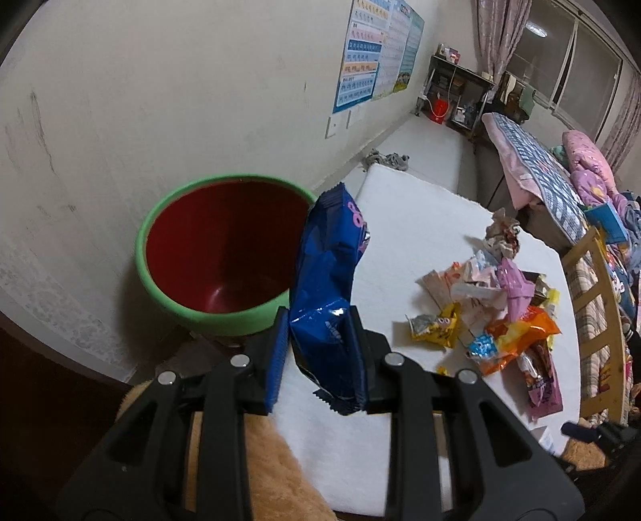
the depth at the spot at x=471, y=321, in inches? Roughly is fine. 9 in.
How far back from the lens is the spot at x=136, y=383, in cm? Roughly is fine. 47 cm.
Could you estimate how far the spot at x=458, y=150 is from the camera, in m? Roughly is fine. 1.77 m.
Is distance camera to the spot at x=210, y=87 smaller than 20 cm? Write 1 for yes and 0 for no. 0
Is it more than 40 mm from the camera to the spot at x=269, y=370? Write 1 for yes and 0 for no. 1
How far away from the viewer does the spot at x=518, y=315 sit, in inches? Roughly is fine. 8 in.
